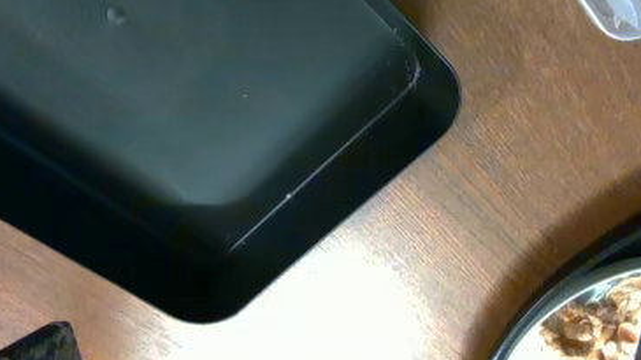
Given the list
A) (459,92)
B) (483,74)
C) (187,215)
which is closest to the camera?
(459,92)

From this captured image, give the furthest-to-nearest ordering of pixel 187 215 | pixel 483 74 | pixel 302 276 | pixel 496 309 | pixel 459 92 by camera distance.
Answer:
1. pixel 496 309
2. pixel 302 276
3. pixel 187 215
4. pixel 483 74
5. pixel 459 92

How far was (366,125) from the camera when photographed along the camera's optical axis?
0.988 feet

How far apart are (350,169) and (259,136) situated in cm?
5.1

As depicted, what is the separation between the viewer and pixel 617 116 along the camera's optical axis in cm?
30.9

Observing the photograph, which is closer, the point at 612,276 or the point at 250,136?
the point at 250,136

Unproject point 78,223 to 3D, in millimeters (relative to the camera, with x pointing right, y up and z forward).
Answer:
(-123, -22, 301)

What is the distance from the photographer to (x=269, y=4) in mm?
265

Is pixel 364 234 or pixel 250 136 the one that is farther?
pixel 364 234

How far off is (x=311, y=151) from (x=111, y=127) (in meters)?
0.10

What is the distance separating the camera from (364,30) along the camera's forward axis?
0.901 feet

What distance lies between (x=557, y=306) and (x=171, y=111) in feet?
0.85

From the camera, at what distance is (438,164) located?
0.32 meters

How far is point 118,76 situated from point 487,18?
182 millimetres

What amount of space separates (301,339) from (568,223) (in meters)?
0.18

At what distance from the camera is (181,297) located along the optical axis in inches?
12.58

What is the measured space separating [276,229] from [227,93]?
81 millimetres

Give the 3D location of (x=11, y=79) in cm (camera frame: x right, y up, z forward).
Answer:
(-14.5, 4.8, 27.6)

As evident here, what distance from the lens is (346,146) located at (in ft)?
1.00

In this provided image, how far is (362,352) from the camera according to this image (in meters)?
0.39

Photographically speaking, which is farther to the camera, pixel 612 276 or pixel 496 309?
pixel 496 309

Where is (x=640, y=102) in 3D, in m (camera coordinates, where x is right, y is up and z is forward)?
(0.180, 0.043, 0.305)

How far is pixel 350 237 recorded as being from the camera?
13.33 inches
